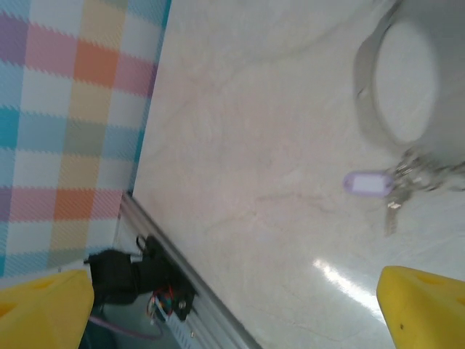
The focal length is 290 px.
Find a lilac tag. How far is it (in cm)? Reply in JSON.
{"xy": [364, 183], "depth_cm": 27.5}
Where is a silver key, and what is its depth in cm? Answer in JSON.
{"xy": [401, 194], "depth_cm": 24.9}
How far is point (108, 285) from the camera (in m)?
0.448
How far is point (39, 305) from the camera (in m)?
0.071
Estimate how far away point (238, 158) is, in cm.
42.1
